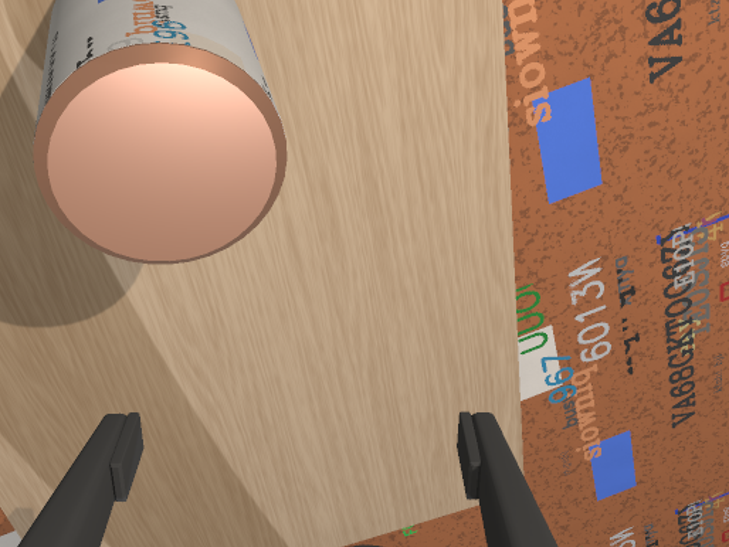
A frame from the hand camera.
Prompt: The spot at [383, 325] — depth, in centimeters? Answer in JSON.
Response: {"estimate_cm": 45.8}

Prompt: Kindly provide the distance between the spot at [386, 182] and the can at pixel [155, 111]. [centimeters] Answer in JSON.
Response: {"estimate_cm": 17.8}

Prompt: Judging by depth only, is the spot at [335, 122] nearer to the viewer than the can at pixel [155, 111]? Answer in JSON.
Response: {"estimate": false}

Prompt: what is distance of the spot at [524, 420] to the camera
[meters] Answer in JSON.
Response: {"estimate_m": 0.535}

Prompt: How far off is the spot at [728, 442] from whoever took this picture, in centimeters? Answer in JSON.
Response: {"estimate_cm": 60.3}

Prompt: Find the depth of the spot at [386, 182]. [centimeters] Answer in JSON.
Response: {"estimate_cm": 40.6}

